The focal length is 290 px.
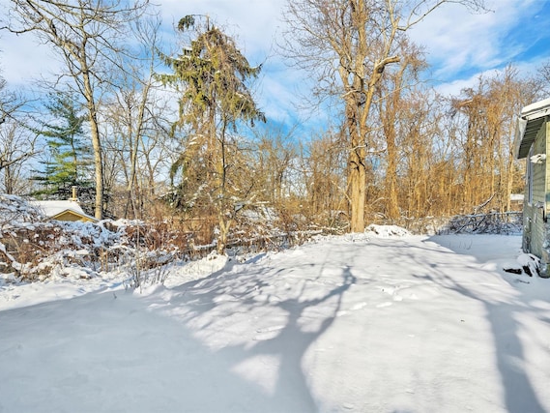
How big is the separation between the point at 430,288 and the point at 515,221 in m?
15.2

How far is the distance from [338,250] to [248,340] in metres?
5.36

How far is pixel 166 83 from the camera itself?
11.9 m

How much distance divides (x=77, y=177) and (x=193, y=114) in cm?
1653

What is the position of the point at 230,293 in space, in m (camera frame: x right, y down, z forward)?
(-0.66, 1.29, 4.26)

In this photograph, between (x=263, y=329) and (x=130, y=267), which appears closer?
(x=263, y=329)

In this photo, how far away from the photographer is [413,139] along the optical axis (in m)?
17.0

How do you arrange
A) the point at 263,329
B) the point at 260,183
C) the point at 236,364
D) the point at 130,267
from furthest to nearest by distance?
1. the point at 260,183
2. the point at 130,267
3. the point at 263,329
4. the point at 236,364

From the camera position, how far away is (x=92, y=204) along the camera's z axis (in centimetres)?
1872

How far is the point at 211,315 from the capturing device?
328 cm

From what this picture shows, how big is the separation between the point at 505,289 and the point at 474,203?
15.9 metres

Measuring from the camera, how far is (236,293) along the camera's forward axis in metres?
4.25

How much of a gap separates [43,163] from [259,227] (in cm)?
1899

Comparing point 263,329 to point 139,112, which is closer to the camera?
point 263,329

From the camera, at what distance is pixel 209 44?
307 inches

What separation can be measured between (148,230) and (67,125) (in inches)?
655

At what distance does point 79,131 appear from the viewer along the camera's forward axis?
20.1m

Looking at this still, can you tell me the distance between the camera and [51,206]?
13805mm

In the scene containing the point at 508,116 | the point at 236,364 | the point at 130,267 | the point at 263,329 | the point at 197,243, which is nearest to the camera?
the point at 236,364

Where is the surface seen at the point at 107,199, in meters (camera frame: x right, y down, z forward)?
(-11.71, -0.46, 20.08)

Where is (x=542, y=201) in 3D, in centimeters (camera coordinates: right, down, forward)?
(506, -9, 551)

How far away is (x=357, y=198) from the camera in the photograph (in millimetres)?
12260

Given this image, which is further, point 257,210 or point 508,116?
point 508,116
